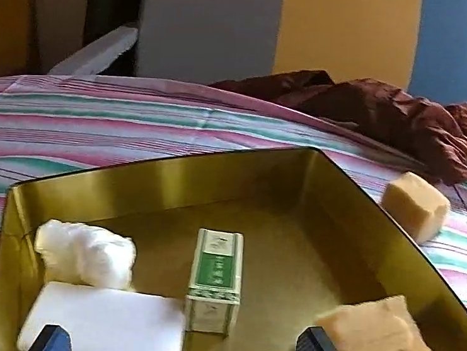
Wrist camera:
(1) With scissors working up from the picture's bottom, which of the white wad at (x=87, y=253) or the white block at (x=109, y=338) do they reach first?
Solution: the white block
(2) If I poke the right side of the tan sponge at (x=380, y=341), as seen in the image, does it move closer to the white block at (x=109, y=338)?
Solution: yes
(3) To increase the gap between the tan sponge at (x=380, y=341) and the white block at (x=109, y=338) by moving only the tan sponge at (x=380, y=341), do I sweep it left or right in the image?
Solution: right
